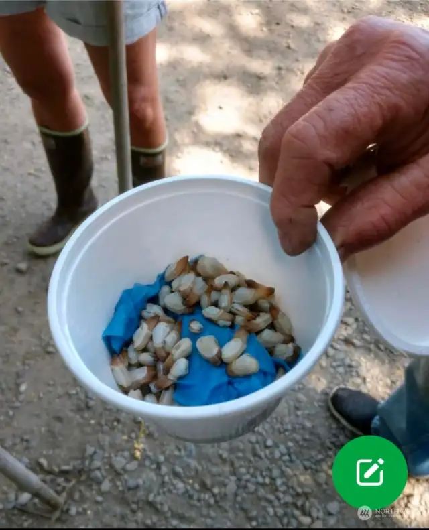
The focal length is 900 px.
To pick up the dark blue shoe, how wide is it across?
approx. 0.09 m
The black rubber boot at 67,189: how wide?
approx. 0.11 m
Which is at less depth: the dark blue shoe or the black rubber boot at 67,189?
the dark blue shoe
